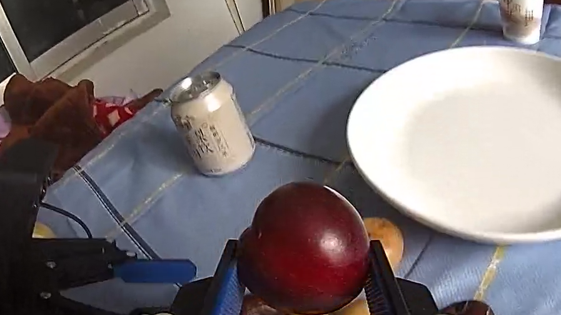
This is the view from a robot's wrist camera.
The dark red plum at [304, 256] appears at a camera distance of 99 mm.
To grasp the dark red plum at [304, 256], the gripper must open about 37 mm.
